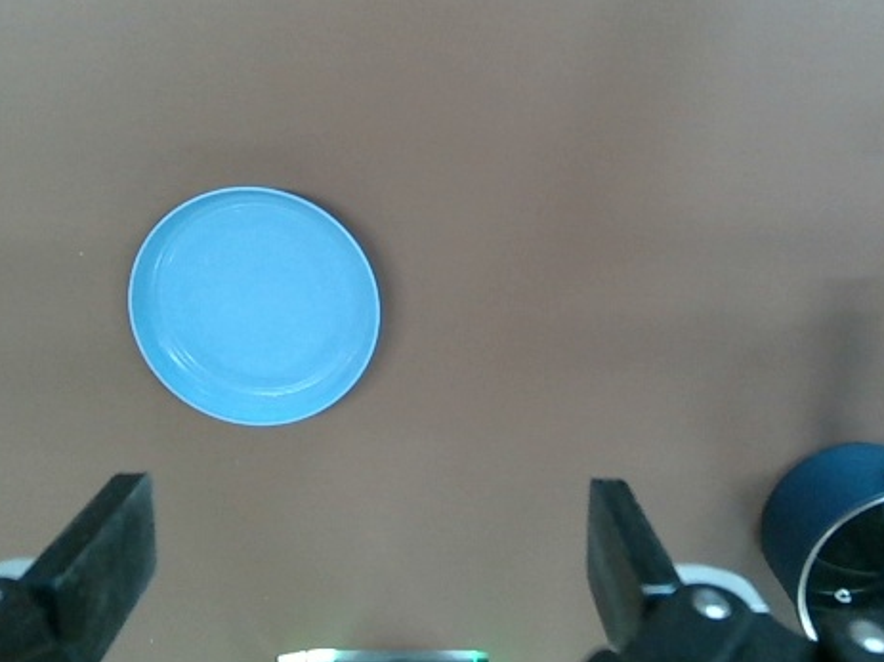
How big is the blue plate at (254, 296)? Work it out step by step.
Real size ≈ 19.8 cm
Edges: (130, 306), (378, 306)
Size in pixels = 378 − 130 = 248 px
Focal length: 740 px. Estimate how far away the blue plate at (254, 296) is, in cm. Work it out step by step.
Distance from the camera = focal length × real size ÷ size in pixels = 740 × 19.8 ÷ 248 = 59.1 cm
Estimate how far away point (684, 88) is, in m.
0.569
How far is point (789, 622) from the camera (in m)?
0.671
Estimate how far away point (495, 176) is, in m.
0.584
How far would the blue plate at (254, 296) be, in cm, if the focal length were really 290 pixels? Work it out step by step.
Distance from the camera = focal length × real size ÷ size in pixels = 290 × 19.8 ÷ 248 = 23.2 cm
